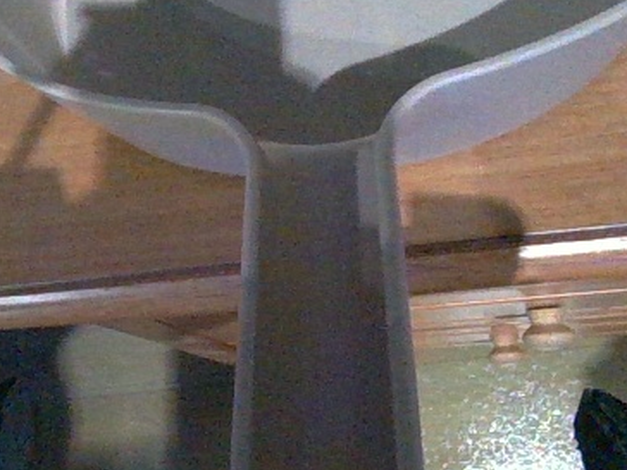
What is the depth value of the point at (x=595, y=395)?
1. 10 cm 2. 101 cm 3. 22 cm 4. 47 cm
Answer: 1
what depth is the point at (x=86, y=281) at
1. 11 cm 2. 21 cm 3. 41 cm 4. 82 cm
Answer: 2
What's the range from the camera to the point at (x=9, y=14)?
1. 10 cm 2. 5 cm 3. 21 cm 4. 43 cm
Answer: 3
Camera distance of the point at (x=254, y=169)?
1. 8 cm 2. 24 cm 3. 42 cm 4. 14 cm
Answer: 4
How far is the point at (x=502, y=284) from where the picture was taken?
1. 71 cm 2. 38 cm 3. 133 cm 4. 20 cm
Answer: 4
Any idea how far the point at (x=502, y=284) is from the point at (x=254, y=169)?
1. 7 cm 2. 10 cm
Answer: 2
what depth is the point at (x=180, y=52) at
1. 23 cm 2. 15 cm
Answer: 1
